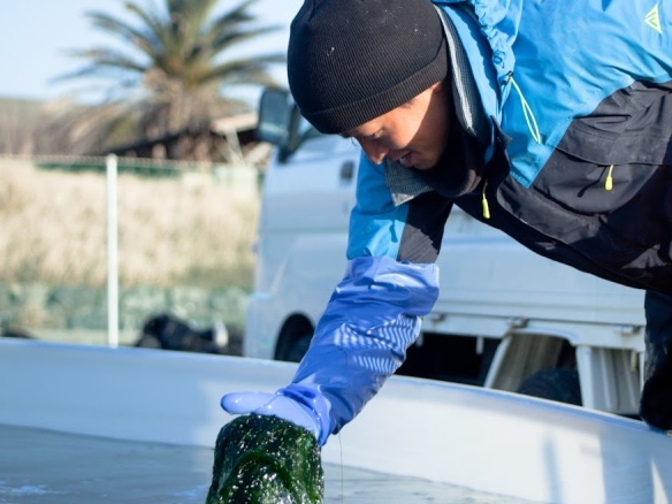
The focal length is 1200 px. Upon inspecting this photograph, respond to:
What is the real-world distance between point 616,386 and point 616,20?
267cm

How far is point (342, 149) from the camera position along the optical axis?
720 cm

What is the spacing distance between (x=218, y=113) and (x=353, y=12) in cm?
2278

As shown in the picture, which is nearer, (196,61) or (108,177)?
(108,177)

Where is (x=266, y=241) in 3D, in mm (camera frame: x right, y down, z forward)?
(-476, -74, 8258)

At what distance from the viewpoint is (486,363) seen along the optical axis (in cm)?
627

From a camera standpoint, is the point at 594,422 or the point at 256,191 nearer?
the point at 594,422

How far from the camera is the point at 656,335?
3.54 metres

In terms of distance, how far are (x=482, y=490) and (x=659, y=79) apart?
1900 mm

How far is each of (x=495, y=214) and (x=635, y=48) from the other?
559mm

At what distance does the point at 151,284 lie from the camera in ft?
47.6

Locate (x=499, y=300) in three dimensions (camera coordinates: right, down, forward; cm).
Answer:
(79, 24, 578)

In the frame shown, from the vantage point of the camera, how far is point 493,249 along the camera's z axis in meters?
5.85

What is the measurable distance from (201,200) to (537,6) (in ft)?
40.4

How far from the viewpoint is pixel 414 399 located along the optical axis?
15.5 ft

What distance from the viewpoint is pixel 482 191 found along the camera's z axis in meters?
3.12

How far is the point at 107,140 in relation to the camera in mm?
25564

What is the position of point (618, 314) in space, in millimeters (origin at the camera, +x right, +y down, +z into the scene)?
(1182, 262, 5010)

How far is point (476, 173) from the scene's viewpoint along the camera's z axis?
9.83ft

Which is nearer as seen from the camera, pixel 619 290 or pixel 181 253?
pixel 619 290

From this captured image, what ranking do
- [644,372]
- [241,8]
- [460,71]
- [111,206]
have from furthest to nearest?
[241,8] > [111,206] > [644,372] > [460,71]

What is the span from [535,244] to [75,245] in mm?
11531

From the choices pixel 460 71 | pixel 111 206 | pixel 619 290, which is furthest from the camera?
pixel 111 206
